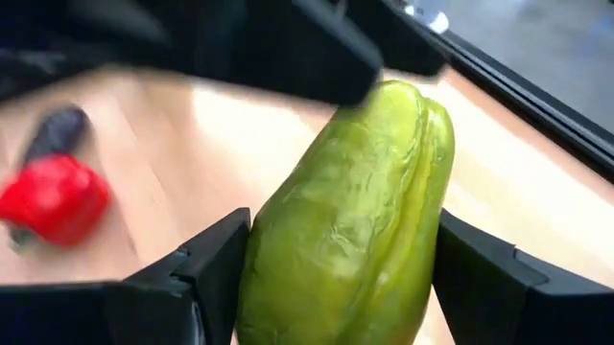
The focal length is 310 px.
**the point at (166, 111) vs the green pepper located at (348, 222), which is further away**
the point at (166, 111)

**Distance to the point at (547, 250) exceeds distance to the point at (412, 226) by how much?**
9.4 inches

**How far off is the point at (452, 253) from whoever took this picture?**
3.3 inches

